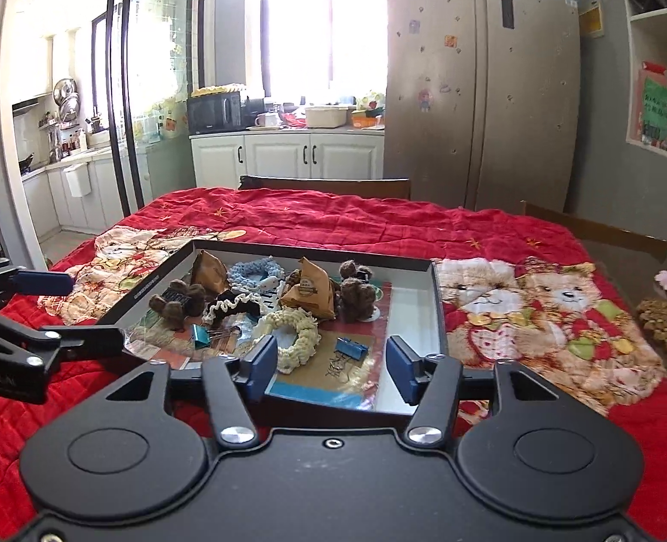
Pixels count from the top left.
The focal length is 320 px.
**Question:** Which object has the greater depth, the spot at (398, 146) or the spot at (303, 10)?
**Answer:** spot at (303, 10)

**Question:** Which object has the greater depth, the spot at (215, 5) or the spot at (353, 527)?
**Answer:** spot at (215, 5)

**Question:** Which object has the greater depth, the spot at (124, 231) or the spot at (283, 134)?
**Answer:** spot at (283, 134)

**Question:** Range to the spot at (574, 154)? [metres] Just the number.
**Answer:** 1.10

